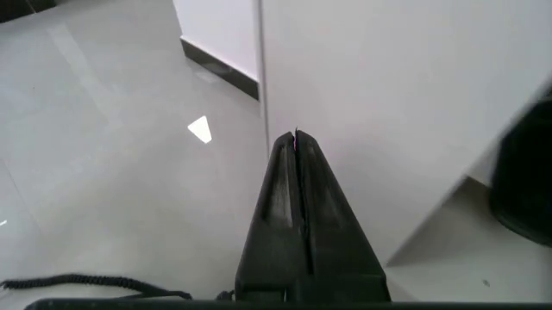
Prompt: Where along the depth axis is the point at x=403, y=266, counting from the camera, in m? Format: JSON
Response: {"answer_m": 0.381}

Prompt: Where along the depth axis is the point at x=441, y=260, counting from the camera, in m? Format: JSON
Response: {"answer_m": 0.389}

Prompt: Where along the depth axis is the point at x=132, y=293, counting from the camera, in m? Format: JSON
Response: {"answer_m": 0.487}

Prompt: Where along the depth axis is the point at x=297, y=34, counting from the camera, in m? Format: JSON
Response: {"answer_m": 0.240}

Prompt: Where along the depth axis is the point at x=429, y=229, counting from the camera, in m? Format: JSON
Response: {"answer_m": 0.419}

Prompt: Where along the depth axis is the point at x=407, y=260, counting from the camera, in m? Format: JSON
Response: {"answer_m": 0.387}

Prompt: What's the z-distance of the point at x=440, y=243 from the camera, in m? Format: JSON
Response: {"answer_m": 0.403}

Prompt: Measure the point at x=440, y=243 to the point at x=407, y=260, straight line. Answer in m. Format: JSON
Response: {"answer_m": 0.061}

